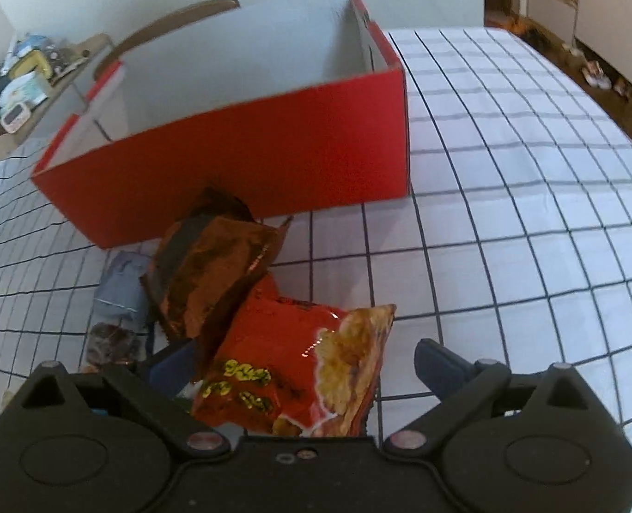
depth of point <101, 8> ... 74.7 centimeters
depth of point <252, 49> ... 32.5 centimeters
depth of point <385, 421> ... 16.9 centimeters
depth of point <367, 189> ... 23.5 centimeters
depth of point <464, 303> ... 19.6 centimeters
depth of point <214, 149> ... 19.2 centimeters
